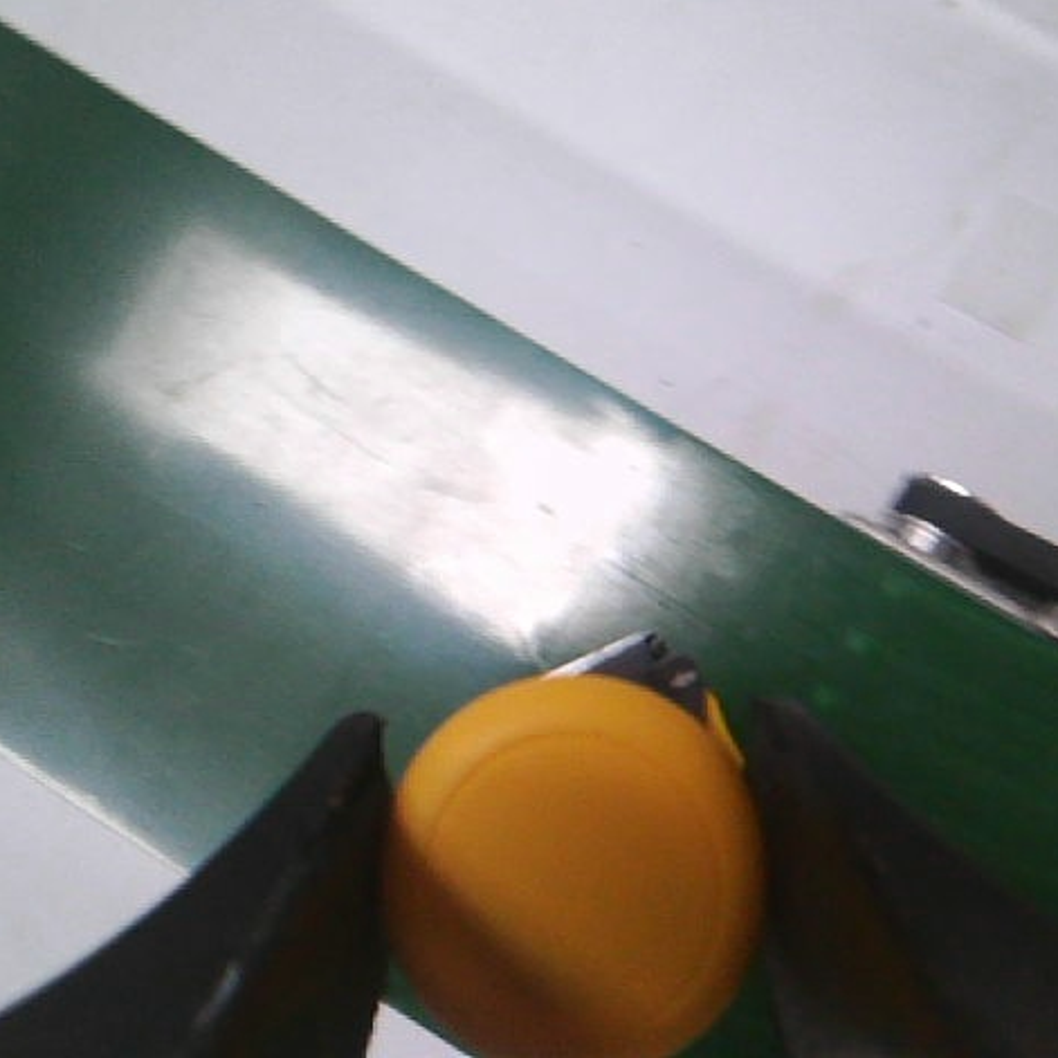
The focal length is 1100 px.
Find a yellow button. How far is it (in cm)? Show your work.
Pixel: (576, 861)
Edges: (387, 867), (762, 867)
Apparent span = 762 − 387 = 375 px
Physical span ≈ 3.4 cm
Distance from the camera = focal length × physical span / apparent span = 1100 × 3.4 / 375 = 10.0 cm
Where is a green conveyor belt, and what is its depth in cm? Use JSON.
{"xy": [205, 486], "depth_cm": 26.3}
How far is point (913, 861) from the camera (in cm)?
8.2
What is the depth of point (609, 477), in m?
0.26
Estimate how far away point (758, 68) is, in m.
0.35
